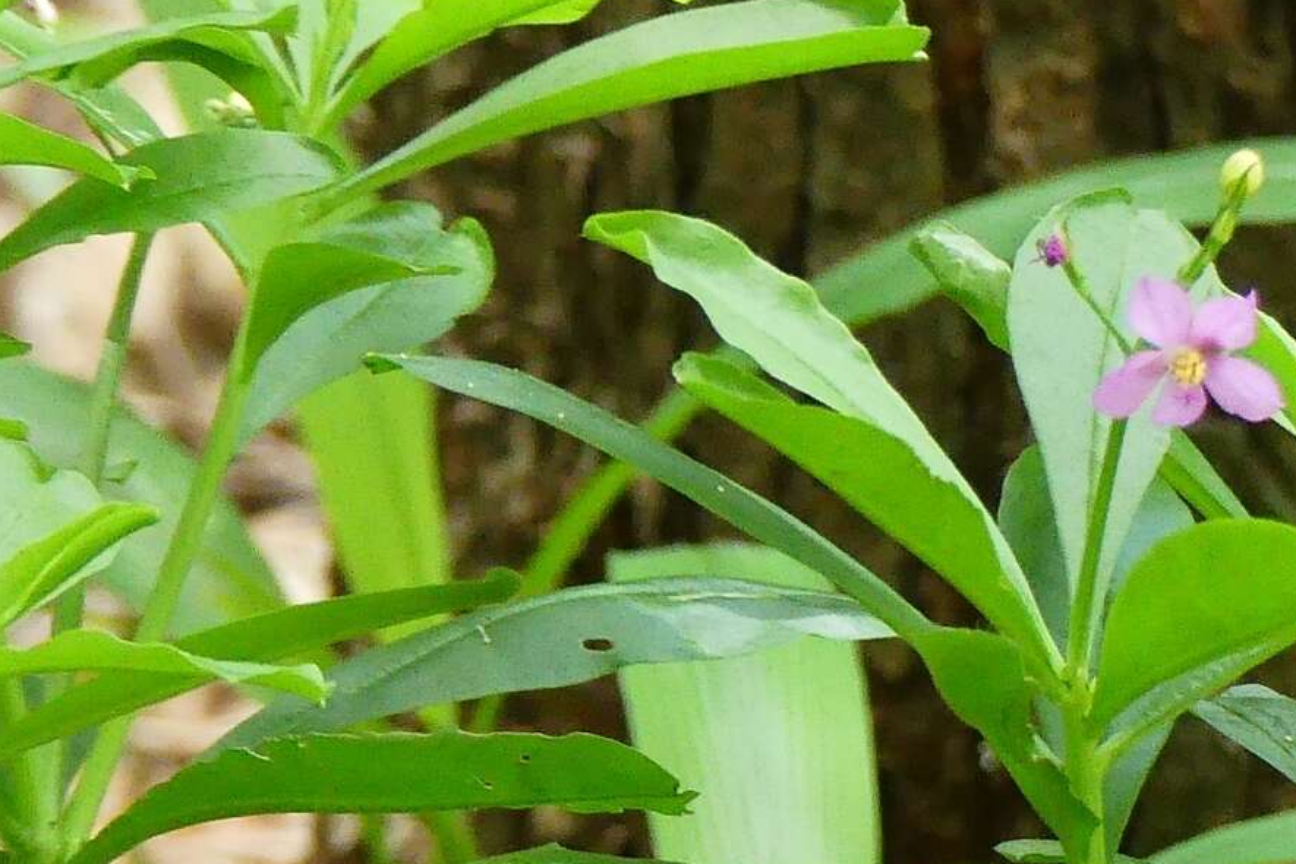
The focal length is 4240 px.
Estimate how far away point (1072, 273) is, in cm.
43.8
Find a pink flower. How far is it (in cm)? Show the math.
Pixel: (1191, 356)
Edges: (1125, 359), (1277, 381)
Size in pixels = √((1277 - 1125)² + (381 - 359)²) = 154 px
True size ≈ 1.6 cm
Depth = focal length · true size / size in pixels = 4240 · 1.6 / 154 = 44.1 cm
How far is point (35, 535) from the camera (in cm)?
45.7
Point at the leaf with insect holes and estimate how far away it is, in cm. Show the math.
Pixel: (390, 779)
Edges: (72, 863), (659, 768)
Size in pixels = √((659 - 72)² + (863 - 768)²) = 595 px
True size ≈ 6.7 cm
Depth = focal length · true size / size in pixels = 4240 · 6.7 / 595 = 47.7 cm
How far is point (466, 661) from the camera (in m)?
0.502
